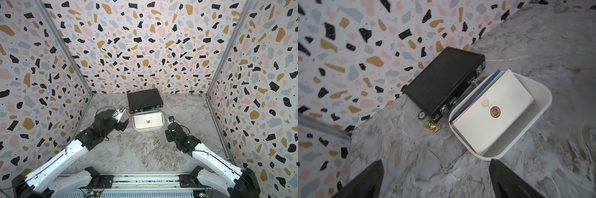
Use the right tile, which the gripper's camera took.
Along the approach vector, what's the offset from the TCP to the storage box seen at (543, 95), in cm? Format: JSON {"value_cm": 19.1}
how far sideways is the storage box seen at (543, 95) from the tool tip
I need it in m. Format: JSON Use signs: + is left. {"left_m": -0.264}
